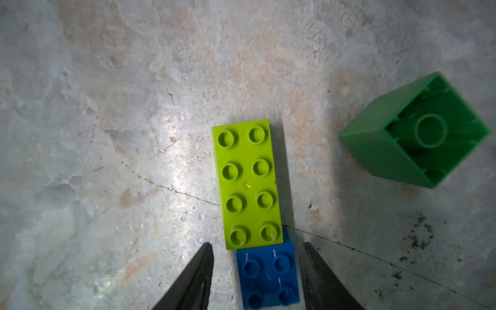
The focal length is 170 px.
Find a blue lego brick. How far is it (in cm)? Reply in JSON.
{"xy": [266, 264], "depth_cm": 9.6}
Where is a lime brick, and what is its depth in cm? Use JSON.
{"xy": [241, 141], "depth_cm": 9.6}
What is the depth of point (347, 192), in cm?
11.4
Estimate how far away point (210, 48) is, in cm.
11.3
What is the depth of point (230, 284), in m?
0.12
